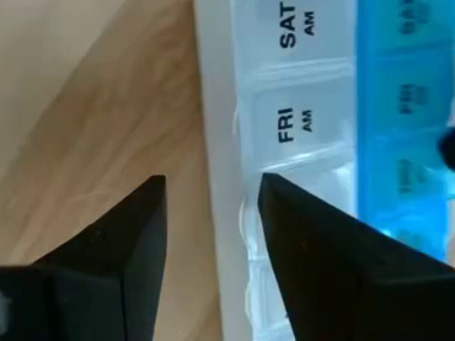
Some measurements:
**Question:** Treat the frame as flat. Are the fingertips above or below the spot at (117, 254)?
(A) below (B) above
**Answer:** (B) above

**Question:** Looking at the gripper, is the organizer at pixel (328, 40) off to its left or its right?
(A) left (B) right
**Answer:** (B) right

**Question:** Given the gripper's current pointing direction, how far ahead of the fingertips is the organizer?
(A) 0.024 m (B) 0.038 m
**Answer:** (A) 0.024 m

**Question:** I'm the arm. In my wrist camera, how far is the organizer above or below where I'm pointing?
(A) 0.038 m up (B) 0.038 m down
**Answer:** (A) 0.038 m up

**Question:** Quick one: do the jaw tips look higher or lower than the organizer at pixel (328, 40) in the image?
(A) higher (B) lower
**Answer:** (B) lower

